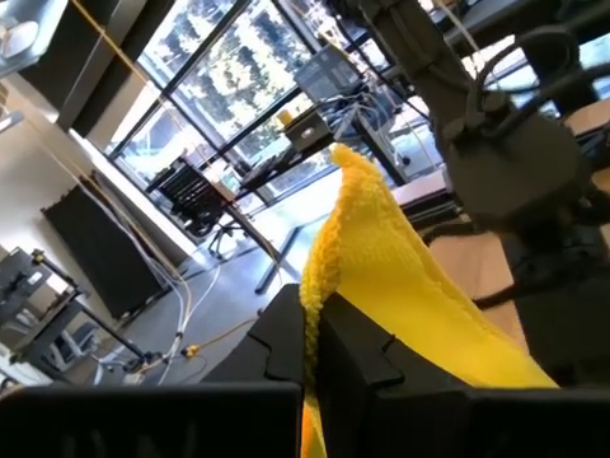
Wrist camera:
Euclidean distance pixel (x=42, y=311) to pixel (x=45, y=36) (feet) ... 8.3
Euclidean distance pixel (x=397, y=22) to pixel (x=183, y=239) (feet) ... 16.0
Euclidean distance pixel (x=483, y=191) to pixel (x=267, y=285) (feet) ... 10.3
pixel (x=267, y=285) z distance from camera (feet) ... 10.9
pixel (x=397, y=22) depth value (feet) ... 1.2
